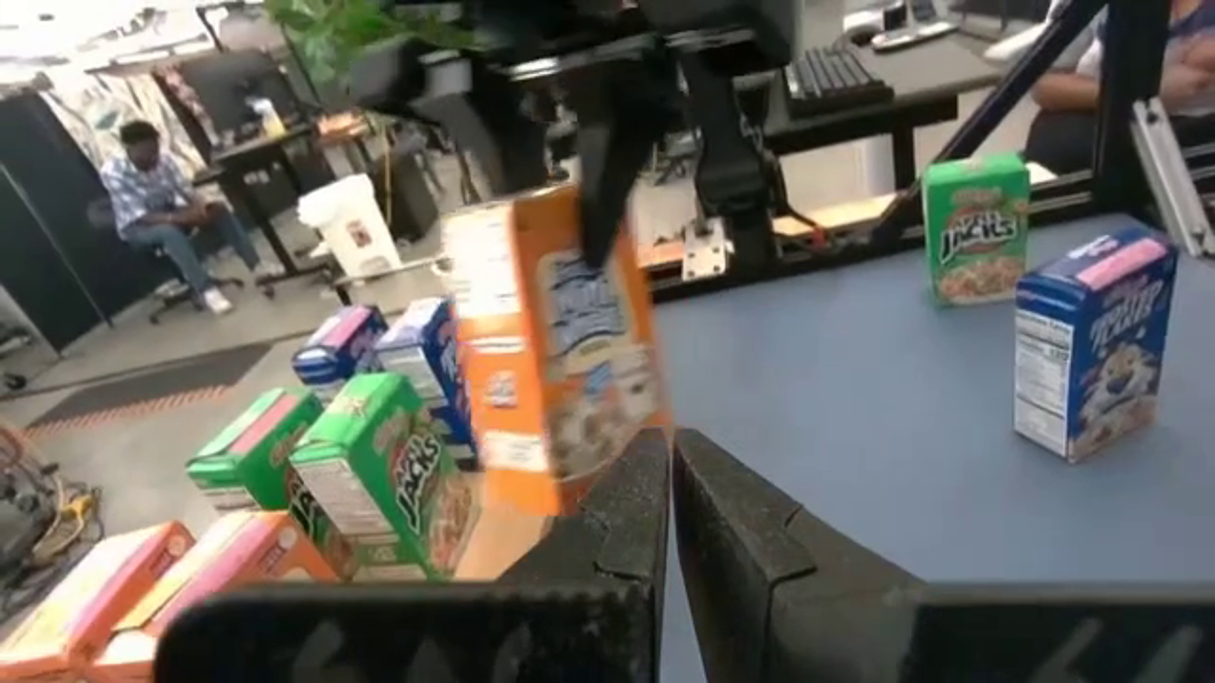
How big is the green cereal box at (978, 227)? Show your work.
Real span ~ 12.6 cm
Edges: (975, 159), (982, 303)
Apparent span = sqrt((982 - 975)**2 + (303 - 159)**2) = 144 px
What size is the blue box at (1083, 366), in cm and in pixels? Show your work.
Real span ~ 13.6 cm
Edges: (1070, 462), (1102, 238)
Apparent span = sqrt((1102 - 1070)**2 + (462 - 238)**2) = 226 px
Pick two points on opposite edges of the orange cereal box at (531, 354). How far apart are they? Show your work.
Real span ~ 8.2 cm
Edges: (465, 366), (653, 333)
Apparent span = sqrt((653 - 465)**2 + (366 - 333)**2) = 191 px
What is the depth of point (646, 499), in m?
0.08
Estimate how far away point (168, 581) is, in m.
0.25
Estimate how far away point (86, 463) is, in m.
2.71
